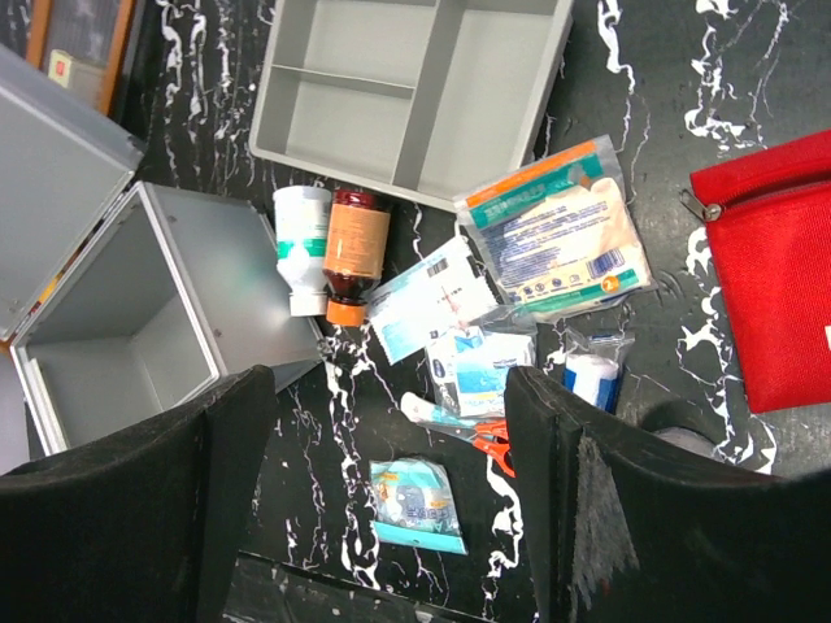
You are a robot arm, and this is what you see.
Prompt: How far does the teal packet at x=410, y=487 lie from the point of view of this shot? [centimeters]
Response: Somewhere near 38.6 centimeters.

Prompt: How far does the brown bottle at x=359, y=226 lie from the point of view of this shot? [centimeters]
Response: Somewhere near 36.0 centimeters.

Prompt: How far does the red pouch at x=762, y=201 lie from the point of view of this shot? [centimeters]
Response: Somewhere near 25.7 centimeters.

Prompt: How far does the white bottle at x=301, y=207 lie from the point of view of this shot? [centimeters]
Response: Somewhere near 39.4 centimeters.

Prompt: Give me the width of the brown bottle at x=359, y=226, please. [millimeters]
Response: Maybe 42 millimeters.

